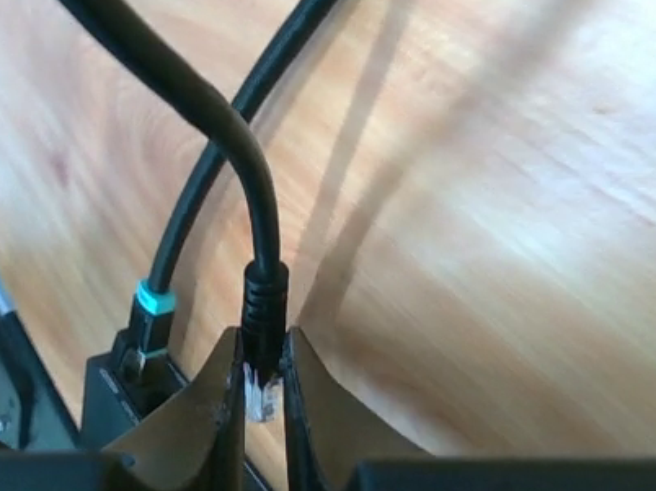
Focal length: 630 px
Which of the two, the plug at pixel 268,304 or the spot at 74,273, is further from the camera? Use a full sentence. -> From the camera's viewpoint, the farther of the plug at pixel 268,304 and the spot at 74,273 is the spot at 74,273.
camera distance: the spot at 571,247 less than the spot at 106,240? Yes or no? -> yes
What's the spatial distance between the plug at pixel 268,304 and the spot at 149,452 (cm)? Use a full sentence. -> The segment joining the plug at pixel 268,304 and the spot at 149,452 has a length of 5.6cm.
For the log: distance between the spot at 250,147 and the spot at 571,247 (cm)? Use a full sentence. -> A straight line from the spot at 250,147 to the spot at 571,247 would be 5.3cm long.
